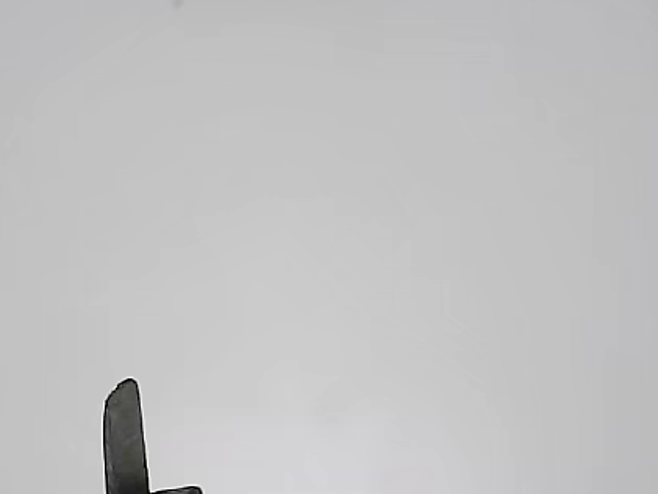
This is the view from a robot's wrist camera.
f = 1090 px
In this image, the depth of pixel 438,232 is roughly 32 centimetres.
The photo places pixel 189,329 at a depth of 31 centimetres.
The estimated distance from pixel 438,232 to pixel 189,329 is 8 centimetres.
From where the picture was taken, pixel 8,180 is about 33 centimetres away.
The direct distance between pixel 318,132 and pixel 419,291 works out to 6 centimetres.
